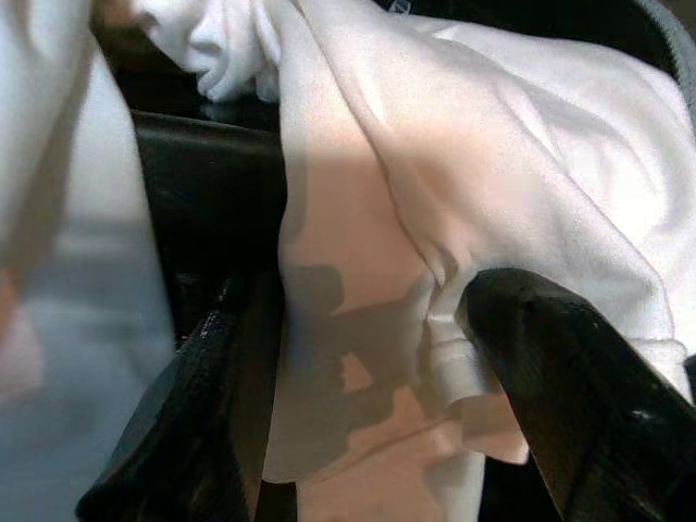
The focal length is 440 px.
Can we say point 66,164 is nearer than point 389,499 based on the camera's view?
Yes

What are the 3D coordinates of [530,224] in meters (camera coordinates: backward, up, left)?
(-0.094, 0.007, -0.040)

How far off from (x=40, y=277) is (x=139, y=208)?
0.022 metres

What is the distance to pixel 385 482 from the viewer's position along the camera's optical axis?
0.422ft

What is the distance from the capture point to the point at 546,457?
0.072 m

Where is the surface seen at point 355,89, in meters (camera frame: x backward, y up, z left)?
(-0.091, 0.035, -0.002)

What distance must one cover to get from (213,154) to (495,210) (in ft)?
0.202

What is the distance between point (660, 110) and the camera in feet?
0.398

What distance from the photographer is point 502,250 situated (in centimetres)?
9.7

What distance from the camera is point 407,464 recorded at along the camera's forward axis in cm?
12.5

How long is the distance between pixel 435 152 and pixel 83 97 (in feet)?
0.232

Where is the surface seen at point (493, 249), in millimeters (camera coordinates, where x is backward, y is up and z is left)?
(-97, 1, -33)

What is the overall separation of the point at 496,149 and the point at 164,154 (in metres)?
0.069

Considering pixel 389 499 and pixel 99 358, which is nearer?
pixel 99 358

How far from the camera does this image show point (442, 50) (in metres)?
0.094

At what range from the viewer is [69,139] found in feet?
0.274

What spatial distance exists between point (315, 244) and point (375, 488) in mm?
81

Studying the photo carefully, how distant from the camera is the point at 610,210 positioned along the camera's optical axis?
0.373ft

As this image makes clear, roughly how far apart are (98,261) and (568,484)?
0.092m

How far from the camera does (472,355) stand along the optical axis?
102 mm

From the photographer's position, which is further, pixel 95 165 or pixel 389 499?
pixel 389 499
